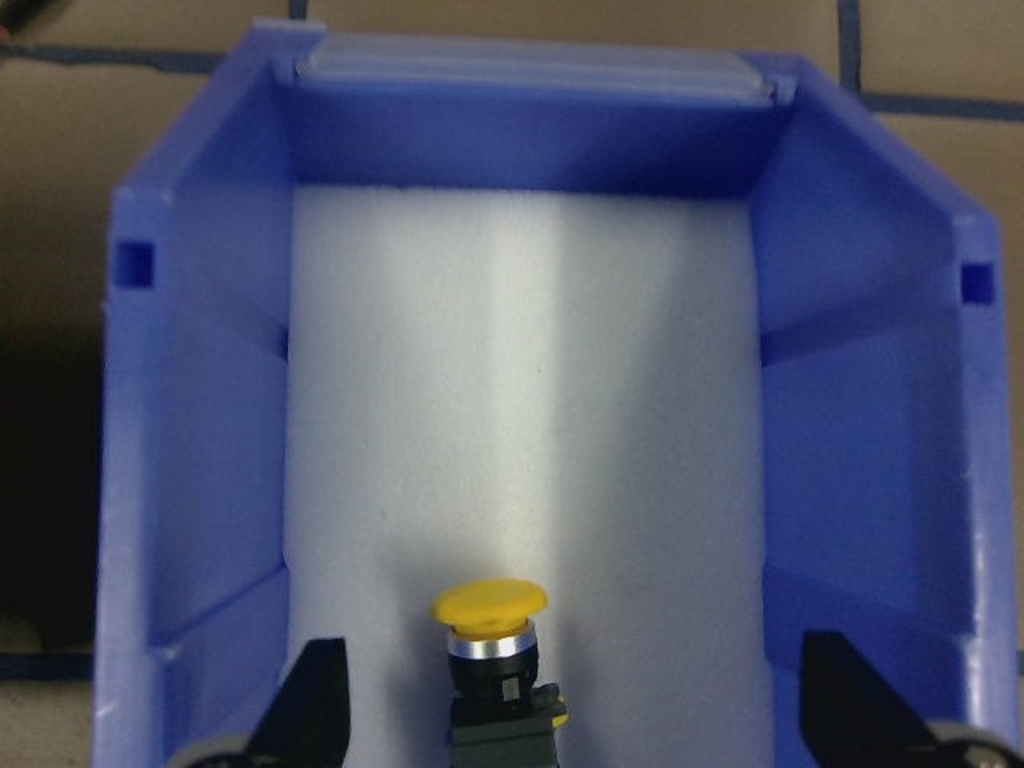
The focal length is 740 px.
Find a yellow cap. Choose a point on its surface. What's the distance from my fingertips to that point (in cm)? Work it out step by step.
Where the fingertips would meet: pixel (569, 651), depth ≈ 16.0 cm
Yellow cap: pixel (492, 608), depth ≈ 23.5 cm
Ahead = object depth − fingertip depth = 23.5 − 16.0 = 7.5 cm
Right of the fingertips ≈ -1.9 cm
Down from the fingertips ≈ 1.3 cm
Total distance = √(ahead² + right² + down²) = √(7.5² + (-1.9)² + 1.3²) = 7.8 cm
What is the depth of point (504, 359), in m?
0.273
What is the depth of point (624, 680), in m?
0.266
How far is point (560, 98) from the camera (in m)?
0.245
